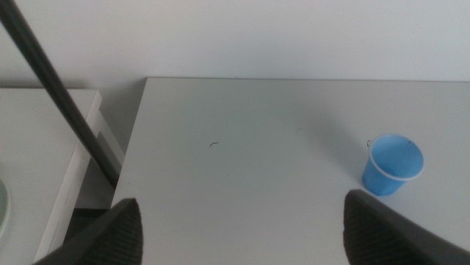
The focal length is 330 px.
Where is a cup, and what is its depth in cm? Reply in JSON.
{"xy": [393, 163], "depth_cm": 48.2}
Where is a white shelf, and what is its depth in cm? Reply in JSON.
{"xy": [44, 140], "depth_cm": 57.6}
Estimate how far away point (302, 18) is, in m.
0.54
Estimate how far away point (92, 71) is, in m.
0.66
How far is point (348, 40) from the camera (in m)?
0.57
